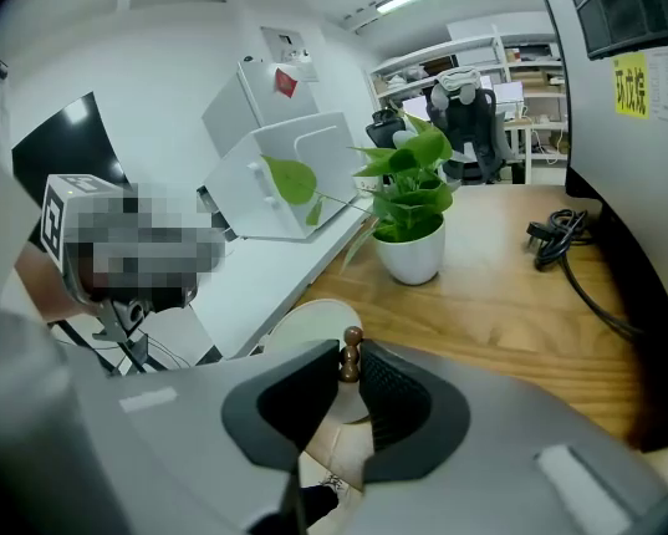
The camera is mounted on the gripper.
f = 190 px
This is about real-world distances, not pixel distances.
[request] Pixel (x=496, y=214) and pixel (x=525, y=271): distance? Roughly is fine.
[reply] 161 millimeters
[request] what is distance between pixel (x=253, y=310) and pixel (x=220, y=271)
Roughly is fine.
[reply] 291 millimeters
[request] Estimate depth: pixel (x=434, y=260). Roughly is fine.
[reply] 217 millimeters
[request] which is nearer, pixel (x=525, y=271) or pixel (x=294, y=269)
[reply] Pixel (x=525, y=271)
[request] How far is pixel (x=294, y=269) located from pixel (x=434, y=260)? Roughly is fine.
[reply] 256 millimeters
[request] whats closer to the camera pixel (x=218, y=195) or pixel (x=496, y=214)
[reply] Pixel (x=496, y=214)
